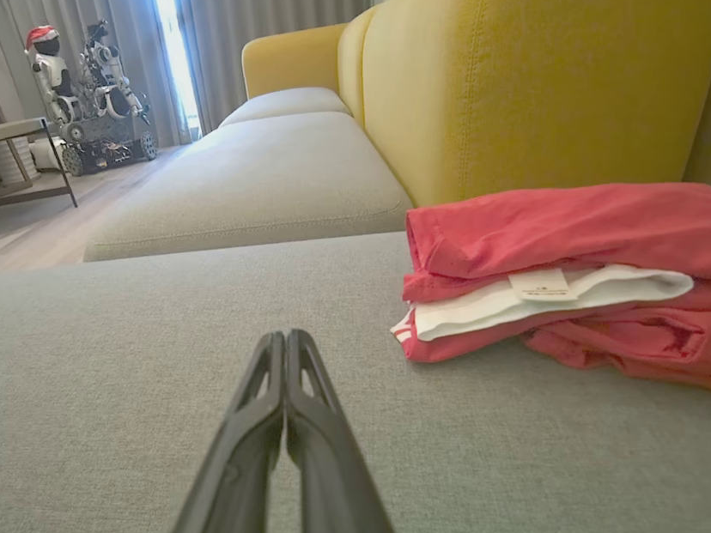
Range to the garment near [588, 224]? Give it in cm. Number only.
Answer:
25.3
depth from camera for the surface at [622, 304]
Give it in cm. Number only.
Answer:
22.9
Camera-to-surface at [476, 356] range? Give it in cm. Number only.
Answer:
25.7
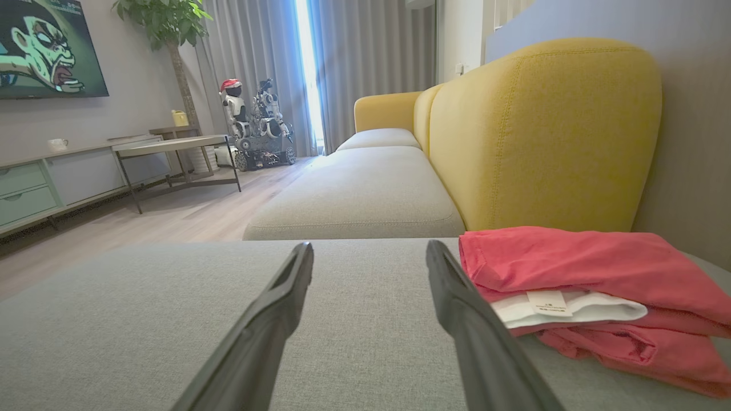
Range to the low table near [172, 145]? Give it in cm. Number only.
Answer:
195.7
depth from camera for the surface at [293, 94]
Give it in cm. Number only.
Answer:
360.7
Camera-to-surface at [432, 63] range? Give it in cm. Number only.
Answer:
331.7
